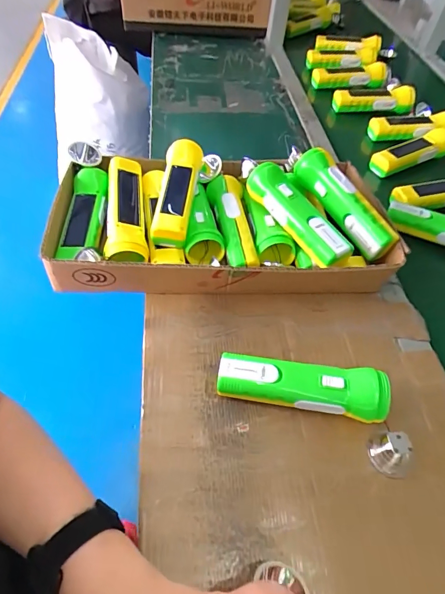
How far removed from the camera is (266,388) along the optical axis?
367 mm

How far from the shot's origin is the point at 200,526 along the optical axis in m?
0.319

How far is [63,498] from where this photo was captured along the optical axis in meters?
0.308

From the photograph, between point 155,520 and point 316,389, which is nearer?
point 155,520

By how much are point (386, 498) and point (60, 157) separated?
1.576 meters

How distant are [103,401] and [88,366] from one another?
16.9 cm

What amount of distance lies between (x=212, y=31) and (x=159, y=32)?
0.449 feet

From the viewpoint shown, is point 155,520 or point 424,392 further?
point 424,392

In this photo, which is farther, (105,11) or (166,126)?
(105,11)

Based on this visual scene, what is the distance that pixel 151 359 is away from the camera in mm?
417

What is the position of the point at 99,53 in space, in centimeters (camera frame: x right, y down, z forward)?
(-45.5, -89.8, 139.5)

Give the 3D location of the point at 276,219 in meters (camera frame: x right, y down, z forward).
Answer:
(0.071, -0.101, 0.494)

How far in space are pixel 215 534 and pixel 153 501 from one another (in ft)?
0.196

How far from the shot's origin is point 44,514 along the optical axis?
299 millimetres

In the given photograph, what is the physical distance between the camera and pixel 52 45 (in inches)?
52.01

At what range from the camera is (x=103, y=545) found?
267 millimetres

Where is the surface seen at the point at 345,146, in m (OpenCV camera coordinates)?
(0.298, -0.364, 0.913)

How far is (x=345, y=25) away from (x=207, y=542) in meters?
1.423

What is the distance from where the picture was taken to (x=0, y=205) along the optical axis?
176.7 cm

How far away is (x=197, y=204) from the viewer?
1.730 ft

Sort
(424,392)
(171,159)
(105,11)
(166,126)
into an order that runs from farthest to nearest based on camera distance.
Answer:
(105,11) > (166,126) > (171,159) > (424,392)

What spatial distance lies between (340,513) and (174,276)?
28.4 centimetres

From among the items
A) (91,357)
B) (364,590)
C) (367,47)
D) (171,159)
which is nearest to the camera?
(364,590)
